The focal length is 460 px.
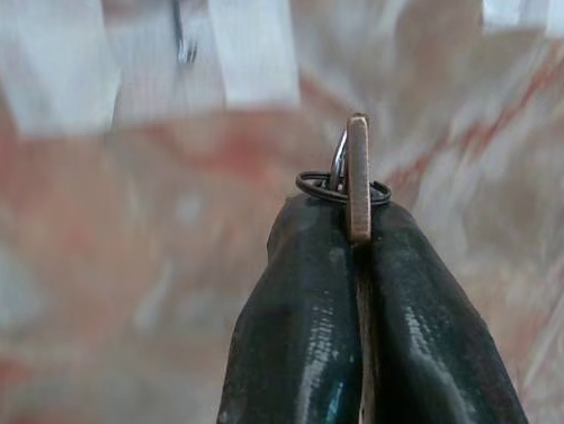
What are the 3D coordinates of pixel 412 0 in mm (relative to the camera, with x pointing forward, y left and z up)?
(202, -61, 99)

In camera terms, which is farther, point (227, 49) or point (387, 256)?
point (227, 49)

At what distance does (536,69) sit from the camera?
281 mm

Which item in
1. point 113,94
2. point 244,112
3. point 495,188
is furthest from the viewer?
point 495,188

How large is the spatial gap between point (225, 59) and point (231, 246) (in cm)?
8.3

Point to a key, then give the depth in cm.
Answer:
[356, 171], 7.9 cm

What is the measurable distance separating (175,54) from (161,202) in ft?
0.185

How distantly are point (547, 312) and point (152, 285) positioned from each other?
39.3 cm

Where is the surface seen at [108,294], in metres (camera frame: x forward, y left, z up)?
(0.185, 0.068, -0.032)

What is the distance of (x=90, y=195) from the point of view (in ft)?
0.537

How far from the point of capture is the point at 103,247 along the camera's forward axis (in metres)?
0.175

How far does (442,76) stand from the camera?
0.771 ft

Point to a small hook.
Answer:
(180, 47)

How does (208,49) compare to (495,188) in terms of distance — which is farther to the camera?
(495,188)

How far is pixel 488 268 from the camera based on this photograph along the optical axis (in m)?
0.347

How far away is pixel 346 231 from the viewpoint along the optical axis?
0.075 metres

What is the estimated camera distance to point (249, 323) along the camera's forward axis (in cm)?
6.2

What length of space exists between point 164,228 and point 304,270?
0.131 metres

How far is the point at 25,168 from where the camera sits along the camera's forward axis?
0.489 feet
